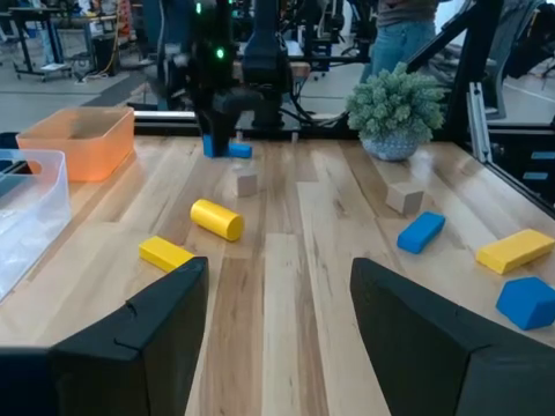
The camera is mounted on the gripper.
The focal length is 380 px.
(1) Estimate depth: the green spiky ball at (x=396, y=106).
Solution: Somewhere near 0.583 m.
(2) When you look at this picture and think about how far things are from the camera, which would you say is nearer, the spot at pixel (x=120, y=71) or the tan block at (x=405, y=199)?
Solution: The closer one is the tan block at (x=405, y=199).
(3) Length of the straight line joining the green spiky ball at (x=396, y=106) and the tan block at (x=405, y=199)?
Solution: Roughly 0.178 m.
